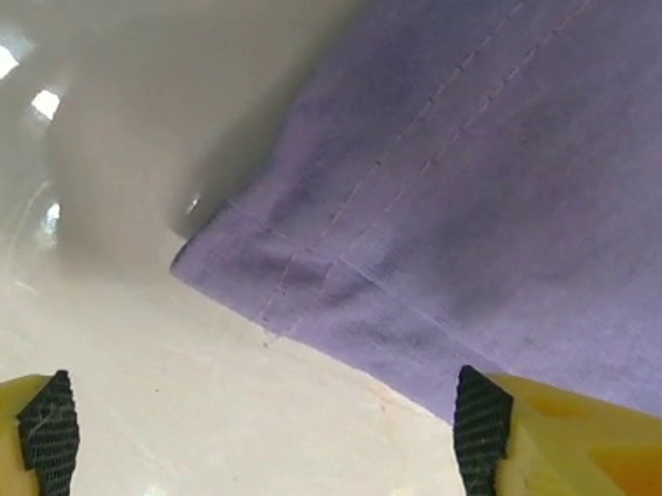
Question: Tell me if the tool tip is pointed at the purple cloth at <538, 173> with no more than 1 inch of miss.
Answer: no

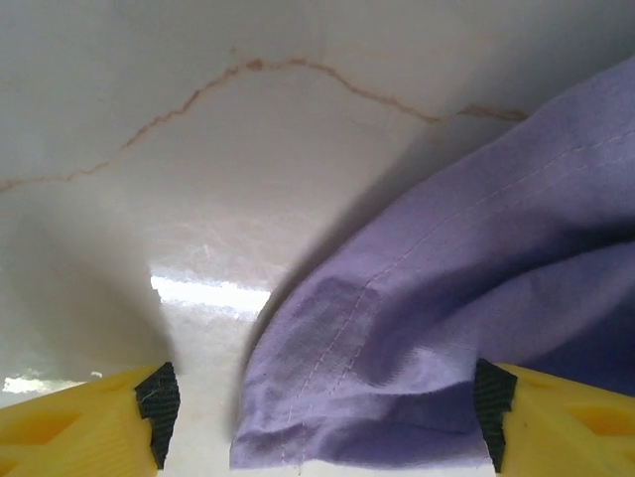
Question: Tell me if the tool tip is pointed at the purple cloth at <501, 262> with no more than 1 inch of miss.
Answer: no

